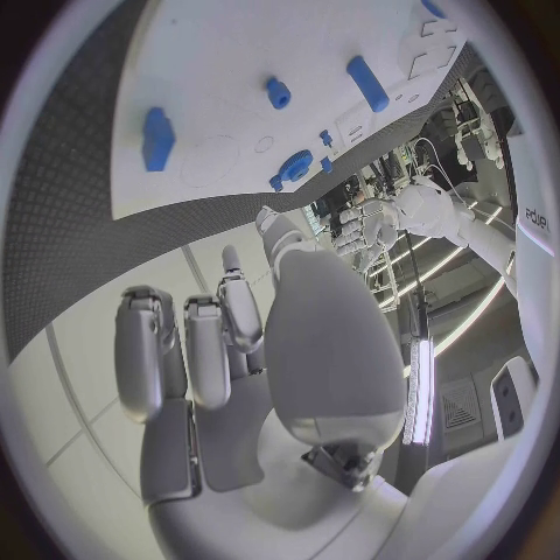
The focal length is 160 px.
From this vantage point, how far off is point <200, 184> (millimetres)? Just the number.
154
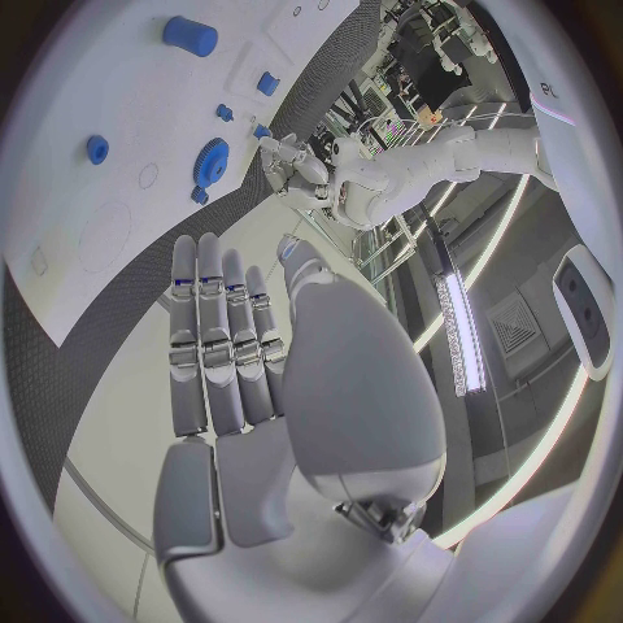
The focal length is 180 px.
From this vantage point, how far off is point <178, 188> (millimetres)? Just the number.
170
